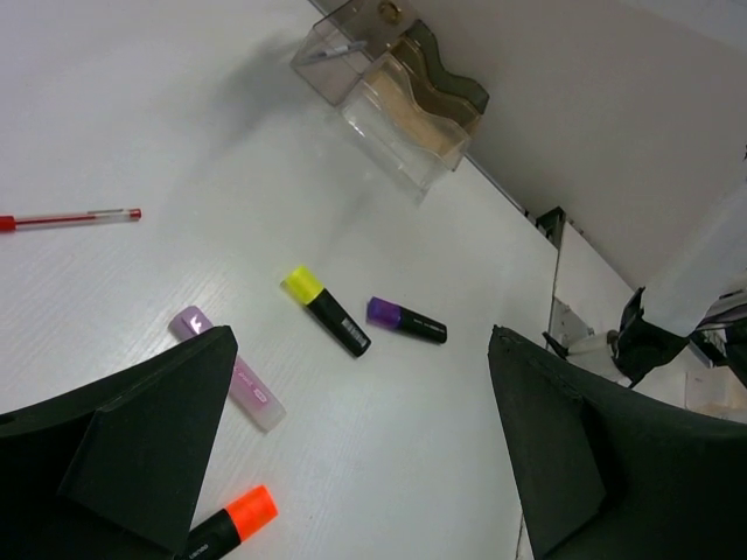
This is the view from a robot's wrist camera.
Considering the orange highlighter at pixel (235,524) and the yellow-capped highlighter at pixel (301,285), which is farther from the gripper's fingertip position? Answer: yellow-capped highlighter
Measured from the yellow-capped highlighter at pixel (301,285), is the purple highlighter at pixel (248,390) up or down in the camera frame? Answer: down
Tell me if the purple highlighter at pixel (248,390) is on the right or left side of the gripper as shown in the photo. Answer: left
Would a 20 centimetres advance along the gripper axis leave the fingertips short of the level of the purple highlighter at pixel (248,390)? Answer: nope
